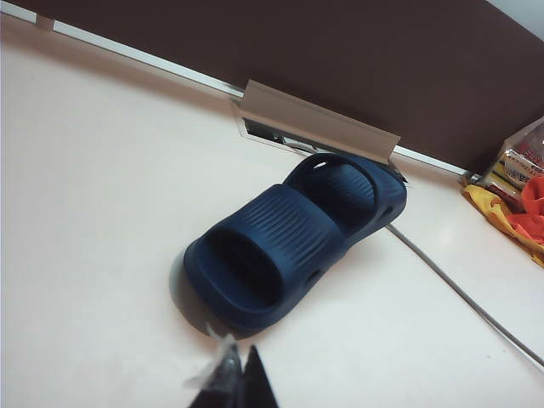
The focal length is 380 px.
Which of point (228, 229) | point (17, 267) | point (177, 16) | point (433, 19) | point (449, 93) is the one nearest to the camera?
point (17, 267)

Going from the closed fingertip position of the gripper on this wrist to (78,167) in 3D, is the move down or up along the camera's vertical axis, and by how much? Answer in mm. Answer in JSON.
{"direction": "up", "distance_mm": 77}

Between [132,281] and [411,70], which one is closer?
[132,281]

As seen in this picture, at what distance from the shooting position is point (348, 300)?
1.432ft

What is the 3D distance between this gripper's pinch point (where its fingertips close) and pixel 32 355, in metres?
0.222

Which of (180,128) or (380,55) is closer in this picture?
(180,128)

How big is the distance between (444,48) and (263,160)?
43.5 cm

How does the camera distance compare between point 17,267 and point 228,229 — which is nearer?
point 17,267

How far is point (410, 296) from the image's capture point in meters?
0.498

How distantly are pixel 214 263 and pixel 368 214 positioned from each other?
184 millimetres

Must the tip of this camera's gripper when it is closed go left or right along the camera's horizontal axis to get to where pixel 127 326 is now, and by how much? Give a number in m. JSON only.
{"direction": "left", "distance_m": 0.105}

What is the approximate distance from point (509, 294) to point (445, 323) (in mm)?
215

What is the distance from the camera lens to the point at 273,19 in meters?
0.639

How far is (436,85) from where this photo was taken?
79.3 centimetres

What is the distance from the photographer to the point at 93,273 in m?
0.314

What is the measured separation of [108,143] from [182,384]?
11.66 inches

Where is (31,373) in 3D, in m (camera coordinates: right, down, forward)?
(-0.154, 0.105, 0.240)

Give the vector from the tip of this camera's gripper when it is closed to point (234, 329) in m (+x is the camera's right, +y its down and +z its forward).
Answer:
(-0.030, 0.070, 0.240)

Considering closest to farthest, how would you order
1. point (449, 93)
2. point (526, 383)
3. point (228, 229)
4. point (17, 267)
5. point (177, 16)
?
1. point (17, 267)
2. point (228, 229)
3. point (526, 383)
4. point (177, 16)
5. point (449, 93)

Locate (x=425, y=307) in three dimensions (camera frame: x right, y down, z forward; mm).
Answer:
(186, 130, 494)

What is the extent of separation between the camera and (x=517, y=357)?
50.1cm

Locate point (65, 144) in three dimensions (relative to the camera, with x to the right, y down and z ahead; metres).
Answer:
(-0.229, -0.065, 0.417)

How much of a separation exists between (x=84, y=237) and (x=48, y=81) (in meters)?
0.273

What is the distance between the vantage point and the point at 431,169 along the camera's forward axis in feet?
3.107

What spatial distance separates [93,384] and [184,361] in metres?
0.064

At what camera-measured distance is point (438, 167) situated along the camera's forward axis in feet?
3.146

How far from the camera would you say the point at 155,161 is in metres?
0.468
